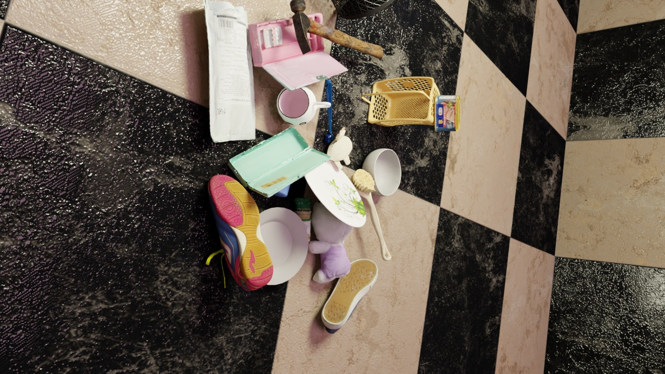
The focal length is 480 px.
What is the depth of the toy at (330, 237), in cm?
118.8
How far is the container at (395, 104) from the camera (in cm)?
130.9
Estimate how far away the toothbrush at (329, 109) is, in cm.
114.9
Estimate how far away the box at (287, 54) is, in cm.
107.8
